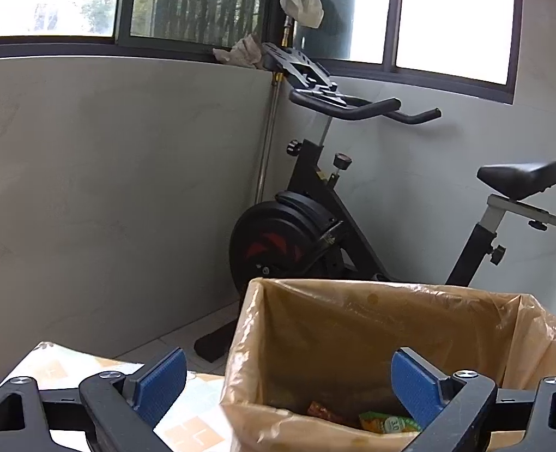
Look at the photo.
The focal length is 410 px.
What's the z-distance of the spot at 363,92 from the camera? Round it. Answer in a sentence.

Relative to the camera, the spot at 363,92 sits at a depth of 52 inches.

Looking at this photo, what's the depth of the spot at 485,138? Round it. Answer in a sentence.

The z-distance from the camera to the spot at 485,138 is 44 inches.

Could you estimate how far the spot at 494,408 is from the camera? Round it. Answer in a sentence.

Along the camera's viewing axis, the spot at 494,408 is 3 inches out.

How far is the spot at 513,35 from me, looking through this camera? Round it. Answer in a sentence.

As far as I can tell, the spot at 513,35 is 40 inches from the camera.

